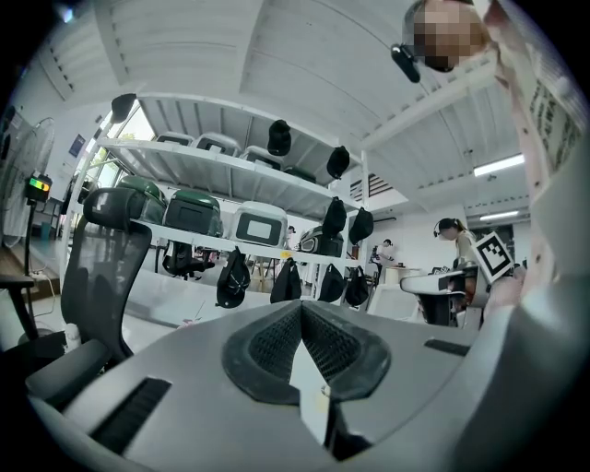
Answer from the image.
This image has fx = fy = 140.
**Question:** Depth-wise, which is further back, pixel (261, 112) or pixel (391, 214)?
**Answer:** pixel (391, 214)

**Question:** I want the one farther from the camera, pixel (290, 307) or pixel (205, 266).
**Answer:** pixel (205, 266)

**Question:** Depth reading at pixel (198, 232)? In inches, please. Round it. Digits only.
**Answer:** 26

**Question:** Is pixel (203, 239) less than 50 inches away from where the picture was taken?
**Answer:** yep

**Question:** How far into the scene is pixel (394, 194), counting from the camera? In inches, please. Round it. Digits only.
**Answer:** 126

